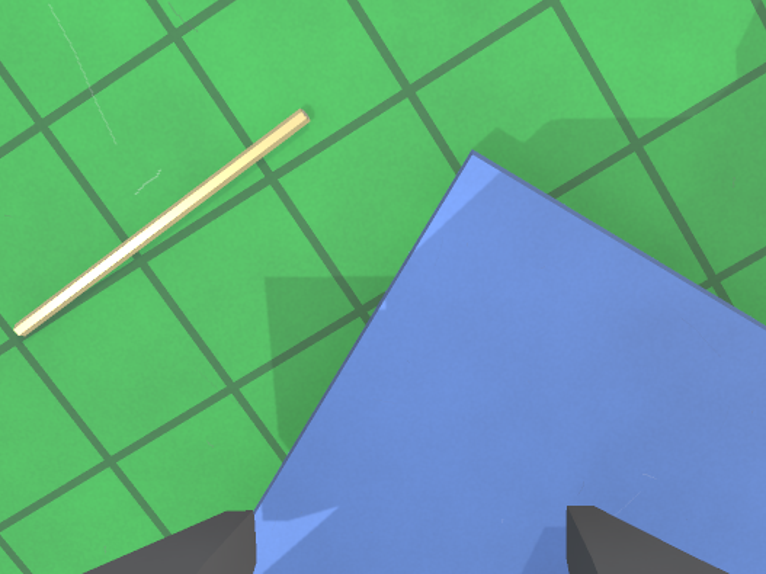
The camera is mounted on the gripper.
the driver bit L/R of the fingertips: left
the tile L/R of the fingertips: right
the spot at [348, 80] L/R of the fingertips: left
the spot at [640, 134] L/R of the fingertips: right
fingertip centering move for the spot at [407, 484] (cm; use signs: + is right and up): -0.1, 0.6
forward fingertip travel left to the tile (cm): 0.6
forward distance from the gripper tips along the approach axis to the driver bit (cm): 1.2
